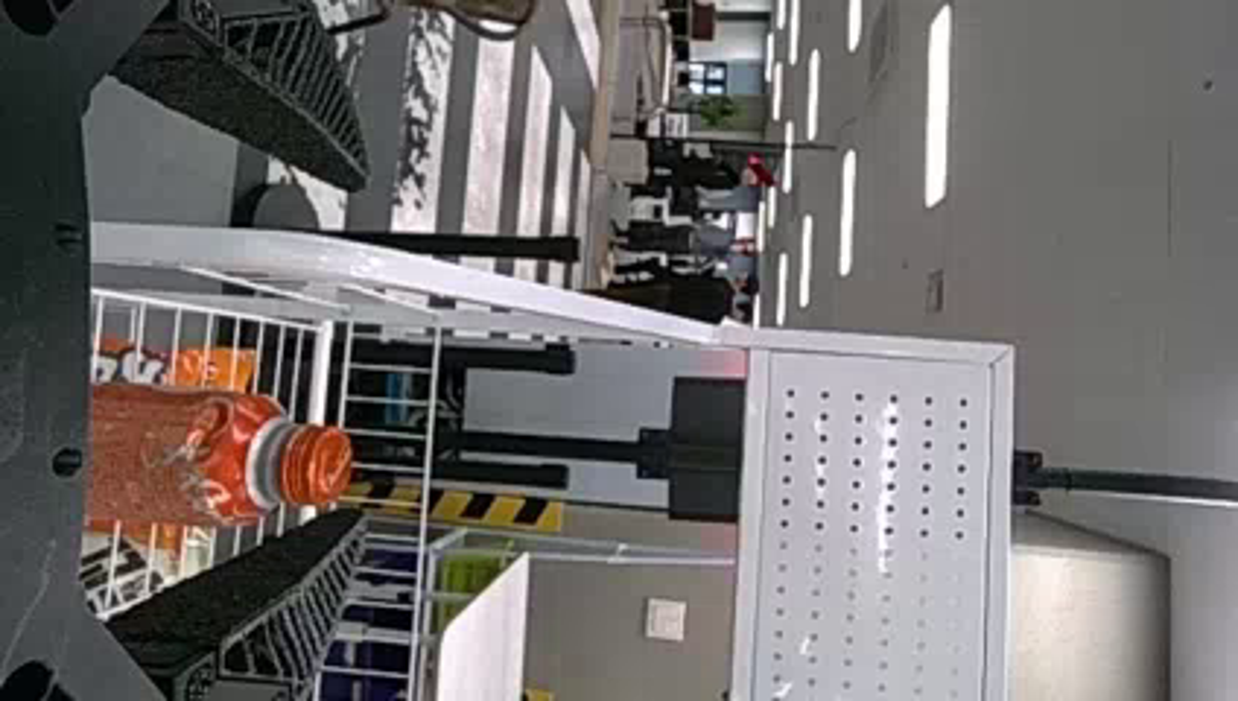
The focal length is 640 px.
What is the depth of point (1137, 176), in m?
2.33
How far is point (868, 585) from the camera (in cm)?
45.8
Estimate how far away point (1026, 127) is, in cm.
315.8
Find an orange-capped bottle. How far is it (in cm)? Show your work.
Location: (202, 460)
Edges: (215, 523), (224, 392)
Span in the image = √((224 − 215)² + (523 − 392)²) = 131 px
Physical span ≈ 5.9 cm
Distance = focal length × physical span / span in the image = 640 × 5.9 / 131 = 28.8 cm
